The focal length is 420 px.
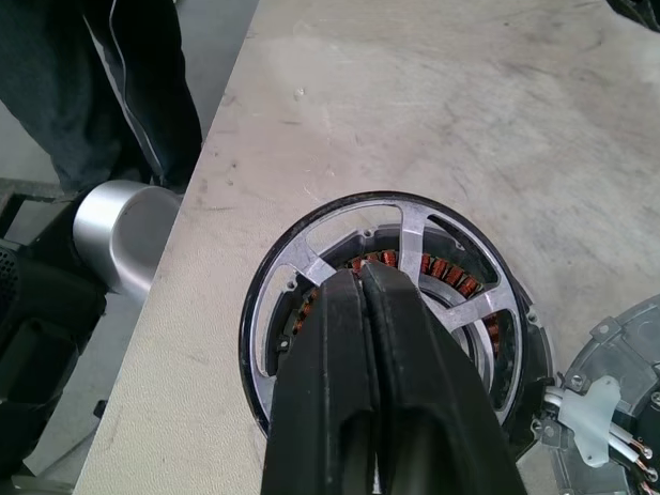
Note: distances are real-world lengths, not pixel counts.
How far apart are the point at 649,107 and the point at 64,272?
0.36m

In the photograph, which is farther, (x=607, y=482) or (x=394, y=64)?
(x=394, y=64)

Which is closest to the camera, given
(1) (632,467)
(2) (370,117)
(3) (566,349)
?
(1) (632,467)

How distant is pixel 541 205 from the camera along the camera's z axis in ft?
0.64

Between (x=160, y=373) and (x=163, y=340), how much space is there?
1.4 centimetres

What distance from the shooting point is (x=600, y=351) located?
4.68 inches

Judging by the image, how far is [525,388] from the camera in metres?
0.12

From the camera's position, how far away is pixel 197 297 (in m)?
0.19

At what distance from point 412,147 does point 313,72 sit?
75 mm

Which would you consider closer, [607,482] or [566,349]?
[607,482]

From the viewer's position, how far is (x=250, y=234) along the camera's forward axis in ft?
0.65

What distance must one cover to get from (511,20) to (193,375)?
25.0 cm

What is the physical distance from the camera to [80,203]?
1.030 feet

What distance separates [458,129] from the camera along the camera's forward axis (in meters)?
0.21

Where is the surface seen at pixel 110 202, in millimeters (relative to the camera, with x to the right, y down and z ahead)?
(-164, -34, 312)

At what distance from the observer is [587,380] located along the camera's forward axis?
0.12 meters

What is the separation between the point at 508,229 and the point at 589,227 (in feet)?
0.12

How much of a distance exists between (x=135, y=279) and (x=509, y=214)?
0.26 metres

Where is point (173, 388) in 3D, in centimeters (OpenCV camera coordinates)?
(-6.4, 5.8, 17.2)

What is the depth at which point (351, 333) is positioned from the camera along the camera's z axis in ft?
0.22

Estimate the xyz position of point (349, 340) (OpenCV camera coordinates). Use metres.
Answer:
(0.003, 0.015, 0.066)

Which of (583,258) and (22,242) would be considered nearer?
(583,258)

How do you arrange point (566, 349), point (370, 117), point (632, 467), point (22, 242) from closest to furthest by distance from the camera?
point (632, 467) < point (566, 349) < point (370, 117) < point (22, 242)
